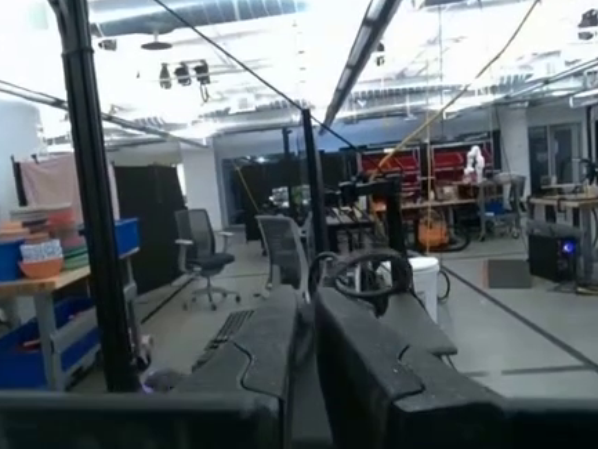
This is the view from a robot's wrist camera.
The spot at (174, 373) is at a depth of 3.9 ft.
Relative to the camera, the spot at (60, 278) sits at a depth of 8.1 ft.
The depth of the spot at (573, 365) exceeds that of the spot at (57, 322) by 1.8 ft.
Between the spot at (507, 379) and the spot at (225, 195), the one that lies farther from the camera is the spot at (225, 195).
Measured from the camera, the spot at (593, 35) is 18.7 ft away.
